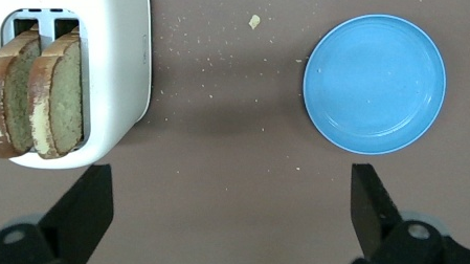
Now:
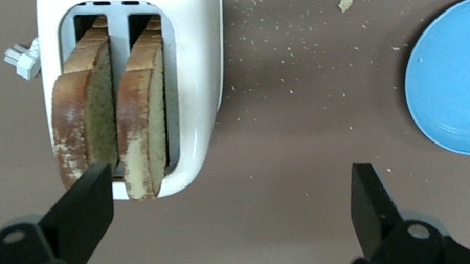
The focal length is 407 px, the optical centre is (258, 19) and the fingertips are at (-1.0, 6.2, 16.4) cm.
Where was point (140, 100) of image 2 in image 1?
[45, 75]
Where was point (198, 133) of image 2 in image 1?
[107, 114]
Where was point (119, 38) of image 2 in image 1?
[47, 37]
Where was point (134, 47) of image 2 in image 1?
[54, 42]
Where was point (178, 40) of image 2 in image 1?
[90, 38]
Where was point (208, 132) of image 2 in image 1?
[122, 118]
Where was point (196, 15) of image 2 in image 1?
[107, 20]
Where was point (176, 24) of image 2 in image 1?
[89, 27]
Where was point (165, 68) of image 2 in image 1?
[82, 61]
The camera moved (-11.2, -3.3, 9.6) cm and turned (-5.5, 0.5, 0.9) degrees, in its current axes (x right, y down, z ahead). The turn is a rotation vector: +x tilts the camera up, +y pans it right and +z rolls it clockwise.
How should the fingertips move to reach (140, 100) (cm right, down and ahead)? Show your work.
In image 1: (45, 75)
Lens distortion: small
Without the rotation = (45, 75) rotated by (5.5, -0.5, -0.9) degrees = (43, 39)
Parallax in x = 43 − 140 = -97 px
Pixels from centre = 43 − 258 = -215 px
Depth = (focal length × move right − pixels from centre × move ahead) ÷ parallax = (407 × (-11.2) − (-215) × 9.6) ÷ (-97) = (-4558.4 − (-2064)) ÷ (-97) = -2494.4 ÷ (-97) = 25.7 cm
Right of the camera = (x − centre x) × depth ÷ focal length = (140 − 258) × 25.7 ÷ 407 = -7.5 cm
Down from the camera = (y − centre y) × depth ÷ focal length = (100 − 19) × 25.7 ÷ 407 = 5.1 cm
Offset = (right, down, depth) − fingertips = (-7.5, 5.1, 25.7) − (-1.0, 6.2, 16.4) = (-6.5, -1.1, 9.3) cm
If I closed now, would that point be between the fingertips? no
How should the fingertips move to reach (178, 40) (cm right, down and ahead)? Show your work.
In image 1: (90, 38)
Lens distortion: small
Without the rotation = (90, 38) rotated by (5.5, -0.5, -0.9) degrees = (86, 2)
Parallax in x = 86 − 178 = -92 px
Pixels from centre = 86 − 258 = -172 px
Depth = (focal length × move right − pixels from centre × move ahead) ÷ parallax = (407 × (-11.2) − (-172) × 9.6) ÷ (-92) = (-4558.4 − (-1651.2)) ÷ (-92) = -2907.2 ÷ (-92) = 31.6 cm
Right of the camera = (x − centre x) × depth ÷ focal length = (178 − 258) × 31.6 ÷ 407 = -6.2 cm
Down from the camera = (y − centre y) × depth ÷ focal length = (40 − 19) × 31.6 ÷ 407 = 1.6 cm
Offset = (right, down, depth) − fingertips = (-6.2, 1.6, 31.6) − (-1.0, 6.2, 16.4) = (-5.2, -4.6, 15.2) cm
If I closed now, would that point be between the fingertips? no
